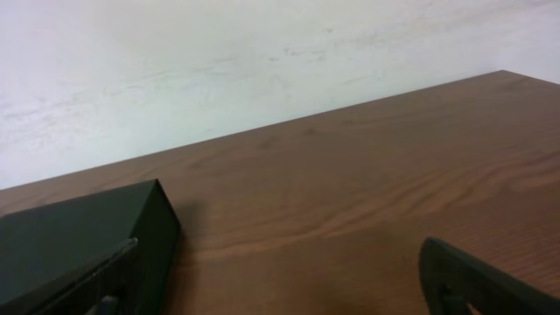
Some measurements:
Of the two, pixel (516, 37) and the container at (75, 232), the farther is pixel (516, 37).
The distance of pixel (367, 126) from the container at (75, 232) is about 46.3 centimeters.
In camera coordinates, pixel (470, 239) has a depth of 27.8 centimeters.
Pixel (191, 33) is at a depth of 54.5 centimeters.
